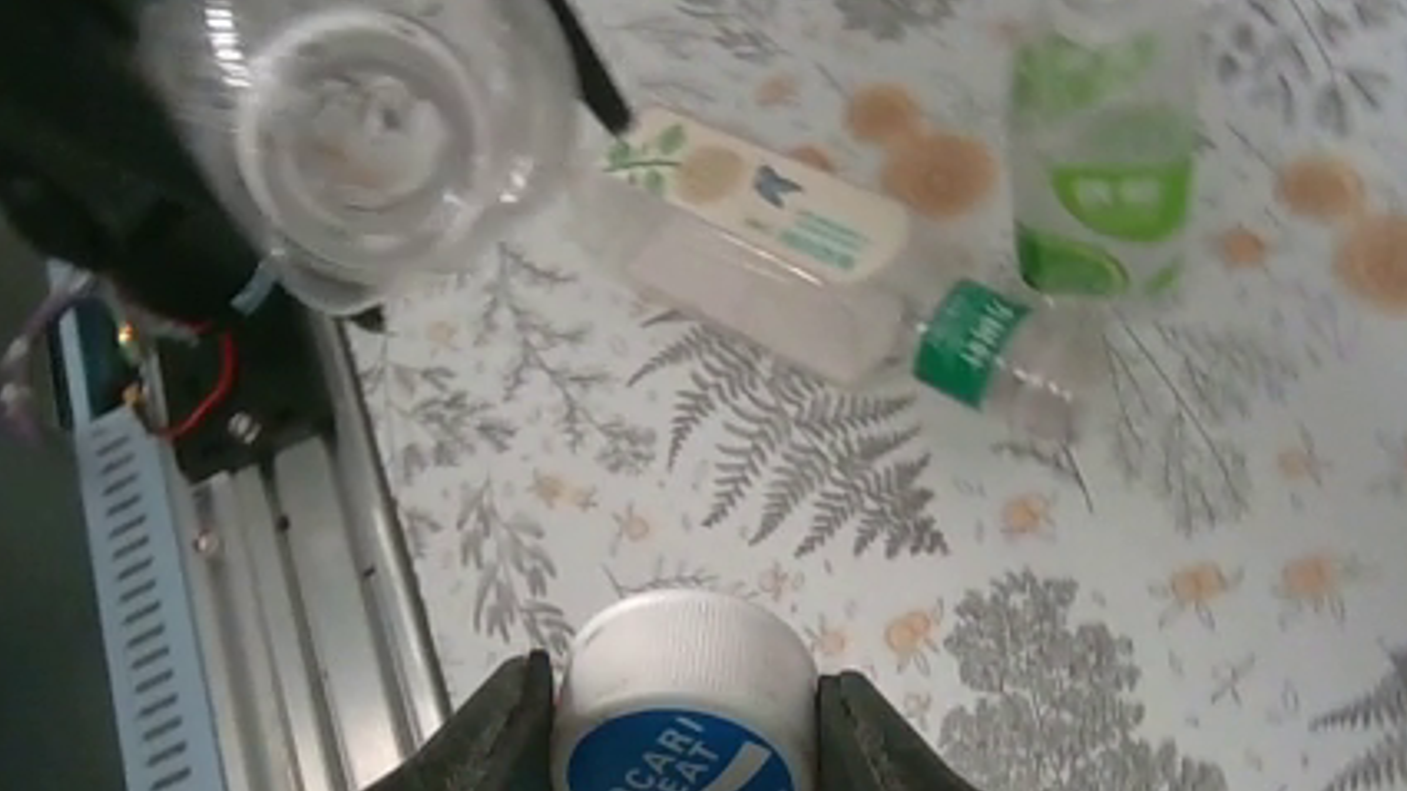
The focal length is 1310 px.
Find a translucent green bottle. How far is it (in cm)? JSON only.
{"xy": [1104, 153], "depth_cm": 39.4}
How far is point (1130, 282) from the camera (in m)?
0.451
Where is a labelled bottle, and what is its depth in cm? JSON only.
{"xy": [746, 230], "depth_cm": 46.3}
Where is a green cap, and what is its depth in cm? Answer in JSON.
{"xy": [971, 342], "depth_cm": 44.3}
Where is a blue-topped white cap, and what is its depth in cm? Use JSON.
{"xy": [686, 743], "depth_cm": 13.6}
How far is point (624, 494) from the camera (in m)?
0.504
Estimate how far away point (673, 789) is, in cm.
14.0
